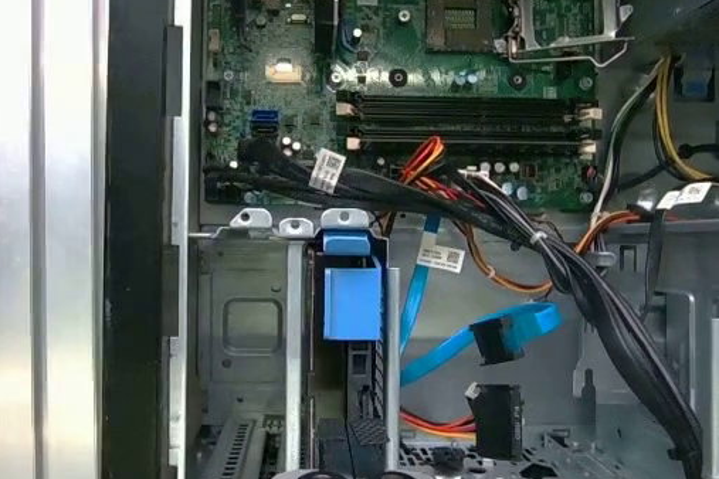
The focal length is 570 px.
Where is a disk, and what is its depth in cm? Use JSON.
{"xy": [355, 301], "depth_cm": 20.5}
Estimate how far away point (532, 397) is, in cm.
36.3
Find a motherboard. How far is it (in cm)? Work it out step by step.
Position in the image: (430, 38)
Opposite edges: (204, 46), (569, 46)
Size in pixels = 569 - 204 = 365 px
Real size: about 21.9 cm
Distance from the camera = focal length * real size / size in pixels = 570 * 21.9 / 365 = 34.2 cm
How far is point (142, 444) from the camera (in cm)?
18.7
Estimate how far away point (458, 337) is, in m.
0.253
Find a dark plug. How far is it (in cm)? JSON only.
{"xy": [497, 420], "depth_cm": 18.7}
